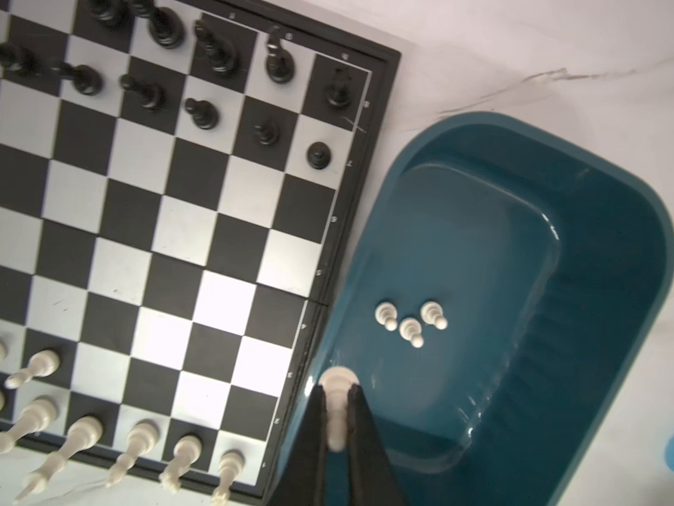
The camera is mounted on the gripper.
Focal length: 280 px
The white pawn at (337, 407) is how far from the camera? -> 87 millimetres
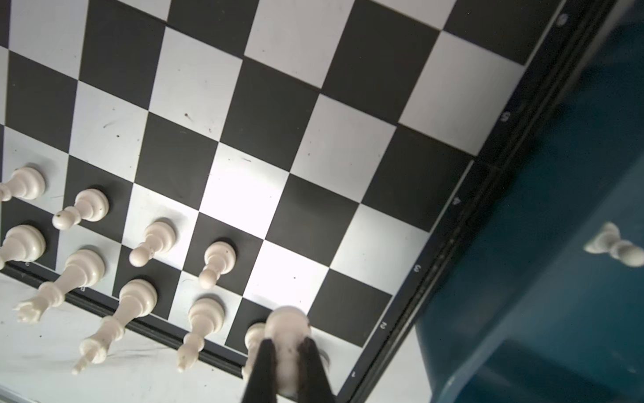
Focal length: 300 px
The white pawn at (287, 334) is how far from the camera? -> 94 millimetres
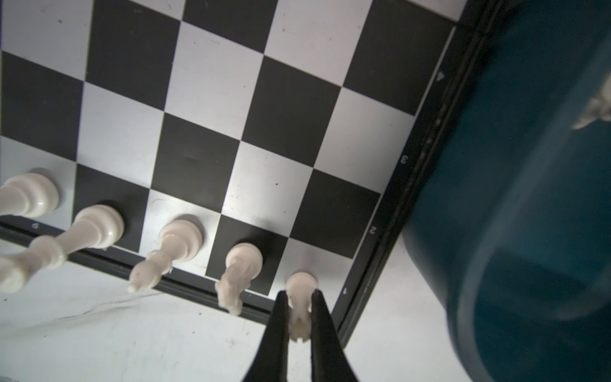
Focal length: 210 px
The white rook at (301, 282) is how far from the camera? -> 107 millimetres
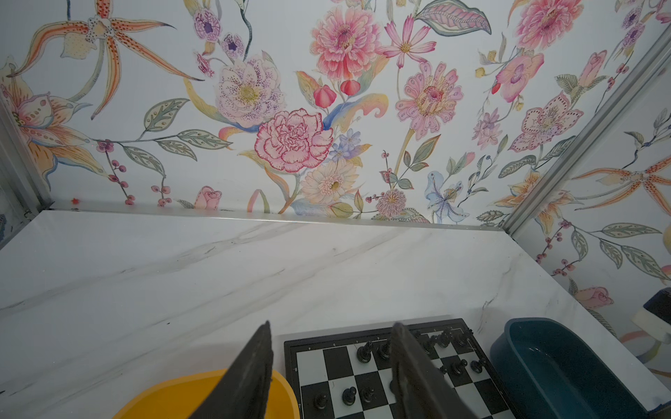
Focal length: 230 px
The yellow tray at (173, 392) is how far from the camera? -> 223 millimetres
